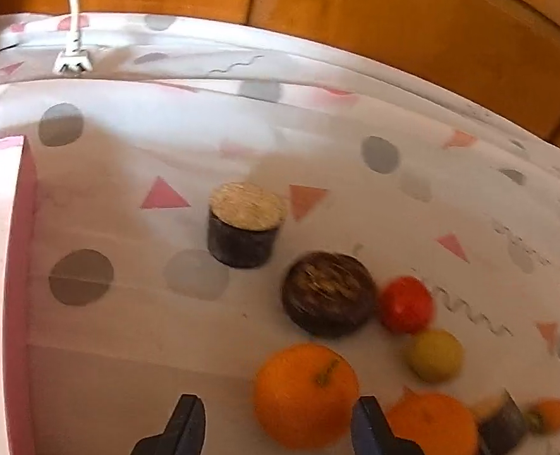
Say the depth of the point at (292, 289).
167 mm.
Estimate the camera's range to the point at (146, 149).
226 mm.
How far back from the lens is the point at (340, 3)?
336 mm.
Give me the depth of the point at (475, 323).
205 mm.
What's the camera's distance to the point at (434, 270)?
224 mm.
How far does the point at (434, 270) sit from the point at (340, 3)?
275 mm.
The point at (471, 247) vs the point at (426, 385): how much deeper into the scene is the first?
85 mm.
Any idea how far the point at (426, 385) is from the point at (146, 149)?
205 mm.
